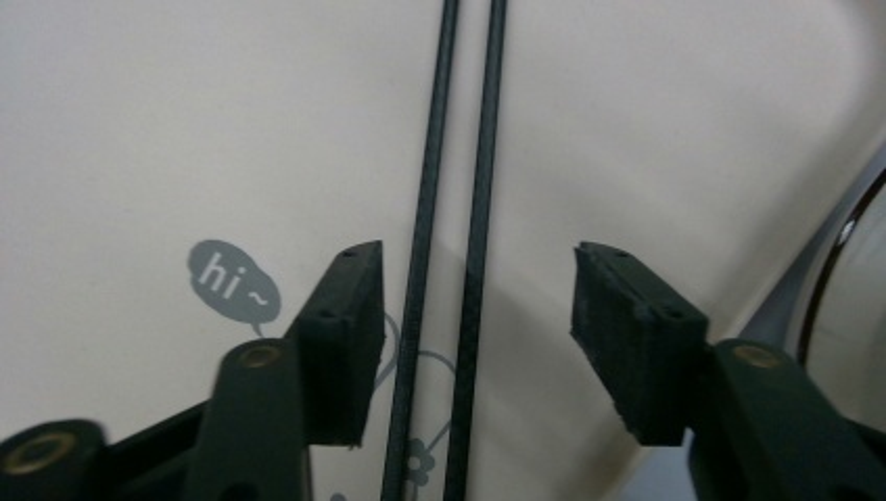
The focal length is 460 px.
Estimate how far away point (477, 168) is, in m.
0.130
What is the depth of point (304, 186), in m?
0.134
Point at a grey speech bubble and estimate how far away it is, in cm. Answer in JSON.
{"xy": [235, 287], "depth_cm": 13.2}
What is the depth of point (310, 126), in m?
0.136
